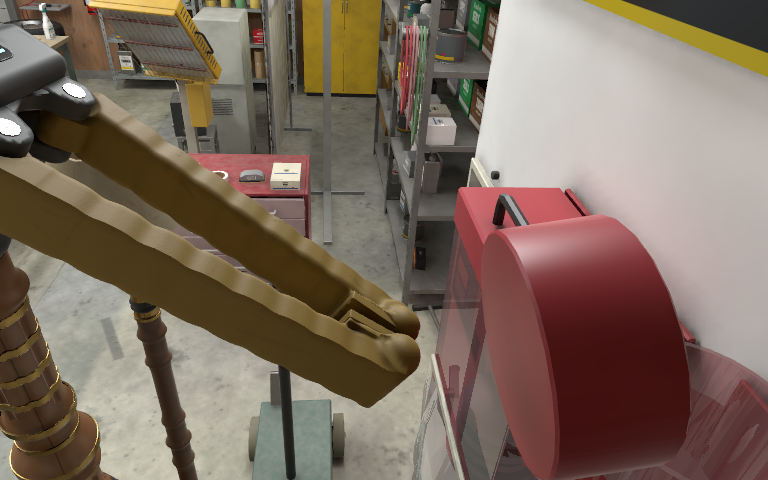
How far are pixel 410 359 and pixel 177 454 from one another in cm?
101.3

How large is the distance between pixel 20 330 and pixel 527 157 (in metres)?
0.77

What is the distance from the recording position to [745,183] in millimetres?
381

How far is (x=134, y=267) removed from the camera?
0.21 meters

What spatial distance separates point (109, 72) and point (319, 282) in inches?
277.21

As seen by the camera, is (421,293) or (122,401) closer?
(122,401)

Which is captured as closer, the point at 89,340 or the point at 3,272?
the point at 3,272

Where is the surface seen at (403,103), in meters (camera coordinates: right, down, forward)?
(0.088, -0.613, 2.343)

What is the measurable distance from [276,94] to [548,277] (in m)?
3.79

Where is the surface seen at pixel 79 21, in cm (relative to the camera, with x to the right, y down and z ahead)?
(-342.5, -245.8, 587.2)

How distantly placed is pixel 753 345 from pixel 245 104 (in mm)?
4200

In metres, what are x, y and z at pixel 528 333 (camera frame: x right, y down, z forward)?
(0.067, 0.043, 0.241)

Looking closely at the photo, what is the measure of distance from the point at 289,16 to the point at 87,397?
4.93 m

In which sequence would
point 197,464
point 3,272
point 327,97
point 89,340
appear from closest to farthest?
point 3,272
point 197,464
point 89,340
point 327,97

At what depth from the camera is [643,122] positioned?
50.3 centimetres

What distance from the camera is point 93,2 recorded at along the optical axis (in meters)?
2.36

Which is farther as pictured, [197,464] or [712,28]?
[197,464]

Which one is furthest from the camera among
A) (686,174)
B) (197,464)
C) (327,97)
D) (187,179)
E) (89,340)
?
(327,97)

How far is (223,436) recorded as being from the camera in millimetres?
2281

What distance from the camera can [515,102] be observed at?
2.753 feet

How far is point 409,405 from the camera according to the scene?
2.48 meters

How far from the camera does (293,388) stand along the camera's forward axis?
8.281 ft

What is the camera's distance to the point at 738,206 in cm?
38.7
